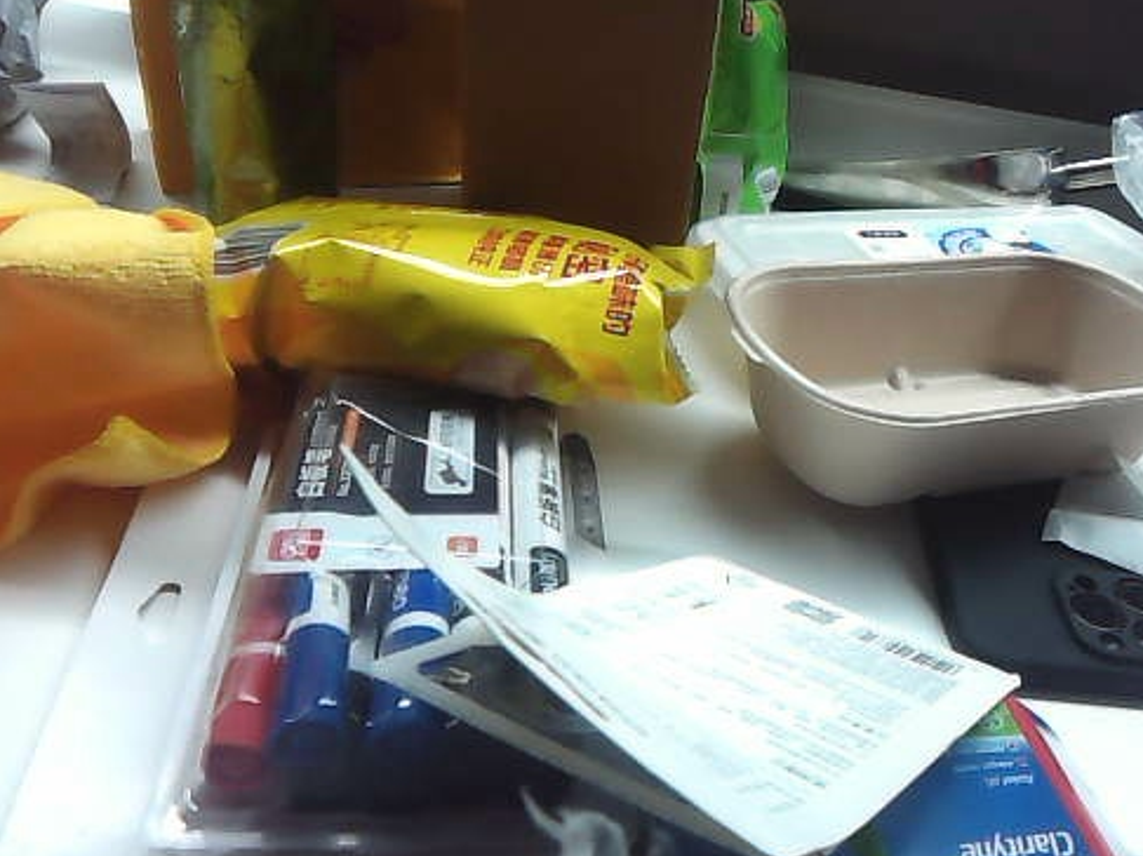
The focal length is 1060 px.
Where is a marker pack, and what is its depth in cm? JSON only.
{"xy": [335, 659], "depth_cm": 25.2}
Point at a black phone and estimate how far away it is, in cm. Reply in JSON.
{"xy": [1066, 603], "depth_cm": 34.3}
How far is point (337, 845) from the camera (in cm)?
24.2
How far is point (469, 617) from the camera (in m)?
0.265
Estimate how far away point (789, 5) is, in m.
0.659
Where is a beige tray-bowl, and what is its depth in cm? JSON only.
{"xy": [972, 365], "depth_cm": 46.4}
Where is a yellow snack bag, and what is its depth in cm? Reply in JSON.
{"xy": [466, 304], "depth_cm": 33.3}
